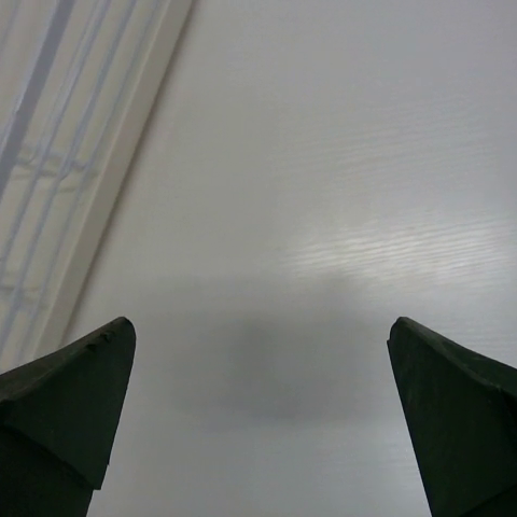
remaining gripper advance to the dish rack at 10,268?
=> Approx. 9.6 centimetres.
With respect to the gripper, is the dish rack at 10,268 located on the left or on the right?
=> Looks like left.
